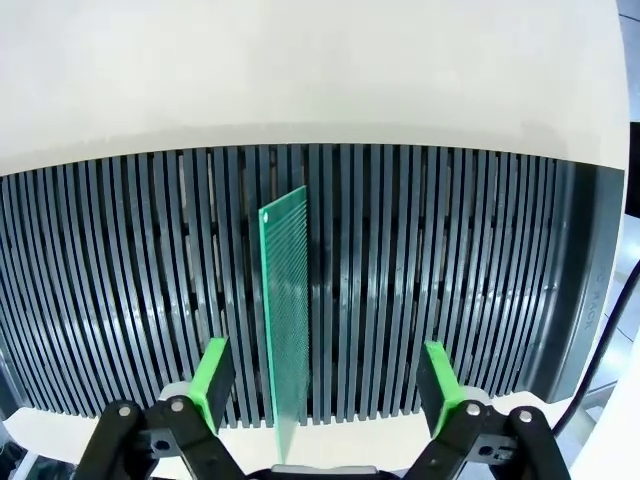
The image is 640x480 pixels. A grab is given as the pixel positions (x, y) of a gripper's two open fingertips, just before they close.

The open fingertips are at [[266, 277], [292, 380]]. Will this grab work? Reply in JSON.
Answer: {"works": false, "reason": "too_narrow"}

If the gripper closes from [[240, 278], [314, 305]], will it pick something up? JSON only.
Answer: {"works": true}

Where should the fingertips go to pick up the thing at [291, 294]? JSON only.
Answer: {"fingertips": [[245, 331], [314, 330]]}

